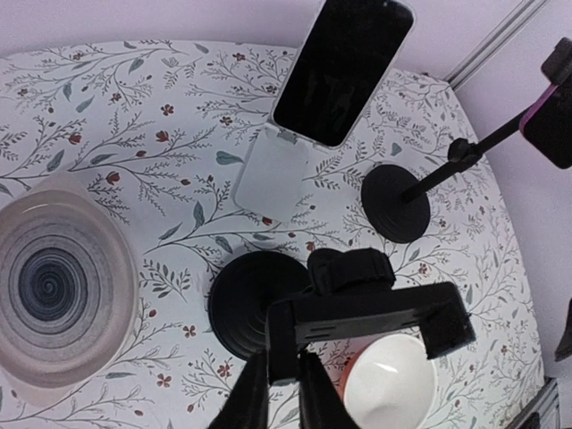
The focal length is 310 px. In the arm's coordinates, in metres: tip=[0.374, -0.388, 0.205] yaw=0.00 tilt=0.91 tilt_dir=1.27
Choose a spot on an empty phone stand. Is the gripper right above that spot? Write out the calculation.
Empty phone stand: at (375, 315)
Spot straight below the gripper: (284, 364)
Offset right in the image ≈ 0.023 m
Offset up in the image ≈ 0.016 m
Image right, in the arm's axes = (cos(yaw), sin(yaw)) = (cos(0.00), sin(0.00)) = (1.000, 0.000)
Image up, in the arm's axes = (-sin(yaw), cos(yaw)) = (0.000, 1.000)
Move = offset right × image right + offset up × image up = 0.023 × (1.000, 0.000) + 0.016 × (0.000, 1.000) = (0.023, 0.016) m
Goal = tip + move = (0.374, -0.388) + (0.023, 0.016) = (0.397, -0.372) m
Distance to move = √(0.023² + 0.016²) = 0.028 m
Lined up (within 0.02 m)? 0.028 ≥ 0.02, so no
